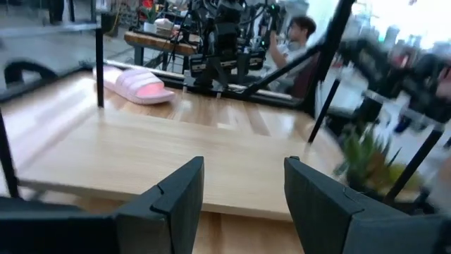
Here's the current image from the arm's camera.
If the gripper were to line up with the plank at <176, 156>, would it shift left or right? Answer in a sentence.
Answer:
Horizontally, the plank at <176, 156> is offset from the gripper to the left.
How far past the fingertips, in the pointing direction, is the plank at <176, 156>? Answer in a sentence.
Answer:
The fingertips would draw even with the plank at <176, 156> after a forward move of 0.191 metres.
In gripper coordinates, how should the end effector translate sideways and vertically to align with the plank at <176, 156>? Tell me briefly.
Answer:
It's 0.081 metres to the left and 0.090 metres down.
